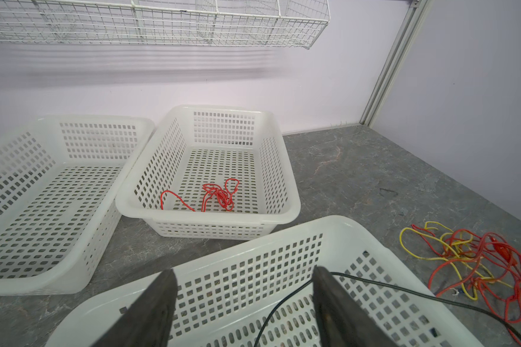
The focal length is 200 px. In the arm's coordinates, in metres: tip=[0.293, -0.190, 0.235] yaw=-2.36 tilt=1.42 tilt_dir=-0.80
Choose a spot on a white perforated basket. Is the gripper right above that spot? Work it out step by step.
White perforated basket: at (234, 283)
Where the gripper would land: below the picture
Error right in the picture ≈ 0.006 m
Error up in the picture ≈ 0.076 m
Picture right, in the arm's axes = (cos(yaw), sin(yaw)) = (cos(-2.36), sin(-2.36)) = (-0.710, -0.704)
Picture up, in the arm's axes = (-sin(yaw), cos(yaw)) = (0.704, -0.710)
Move = error right × picture right + error up × picture up = 0.006 × (-0.710, -0.704) + 0.076 × (0.704, -0.710) = (0.049, -0.058) m
Goal = tip + move = (0.293, -0.190) + (0.049, -0.058) = (0.342, -0.248) m
Distance to move = √(0.049² + (-0.058)²) = 0.076 m
Lined up (within 0.02 m)? 0.076 ≥ 0.02, so no
